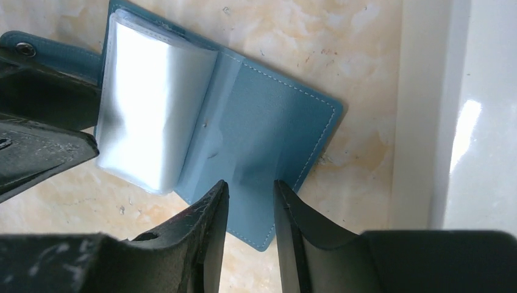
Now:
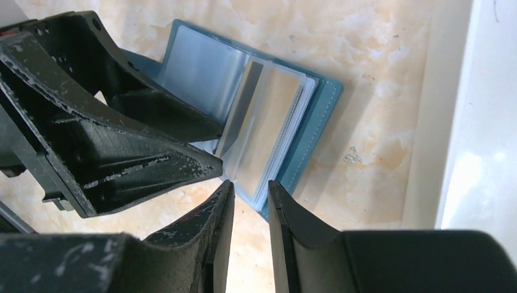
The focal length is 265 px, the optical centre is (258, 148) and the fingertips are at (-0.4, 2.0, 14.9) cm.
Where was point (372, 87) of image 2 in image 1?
[335, 65]
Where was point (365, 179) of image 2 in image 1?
[340, 183]
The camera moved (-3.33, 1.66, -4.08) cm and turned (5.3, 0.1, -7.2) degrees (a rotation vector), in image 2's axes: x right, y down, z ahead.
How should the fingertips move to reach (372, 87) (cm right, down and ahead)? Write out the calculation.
Same point in image 1: (335, 65)
Lens distortion: small
With the camera's turn undone = (335, 65) rotated by (-5.3, -0.1, 7.2) degrees = (341, 101)
Disparity in x = 341 - 372 = -31 px
Pixels from centre = 341 - 258 = 83 px
Depth = (focal length · move right - pixels from centre · move ahead) / disparity = (265 · (-3.33) - 83 · (-4.08)) / (-31) = (-882.45 - (-338.64)) / (-31) = -543.81 / (-31) = 17.5 cm
Right of the camera = (x - centre x) · depth / focal length = (372 - 258) · 17.5 / 265 = 7.5 cm
Down from the camera = (y - centre y) · depth / focal length = (87 - 148) · 17.5 / 265 = -4.0 cm
Offset = (right, down, depth) - fingertips = (7.5, -4.0, 17.5) - (-0.4, 2.0, 14.9) = (7.9, -6.0, 2.6) cm
Would closing now pinch that exact spot? no
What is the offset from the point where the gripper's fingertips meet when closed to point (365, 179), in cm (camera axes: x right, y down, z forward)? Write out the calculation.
Same point in image 1: (340, 183)
Lens distortion: small
With the camera's turn undone = (340, 183) rotated by (-5.3, -0.1, 7.2) degrees = (334, 218)
Disparity in y = 218 - 179 = 39 px
Pixels from centre = 218 - 148 = 70 px
Depth = (focal length · move down - pixels from centre · move ahead) / disparity = (265 · 1.66 - 70 · (-4.08)) / 39 = (439.9 - (-285.6)) / 39 = 725.5 / 39 = 18.6 cm
Right of the camera = (x - centre x) · depth / focal length = (365 - 258) · 18.6 / 265 = 7.5 cm
Down from the camera = (y - centre y) · depth / focal length = (179 - 148) · 18.6 / 265 = 2.2 cm
Offset = (right, down, depth) - fingertips = (7.5, 2.2, 18.6) - (-0.4, 2.0, 14.9) = (7.9, 0.2, 3.7) cm
Would closing now pinch that exact spot? no
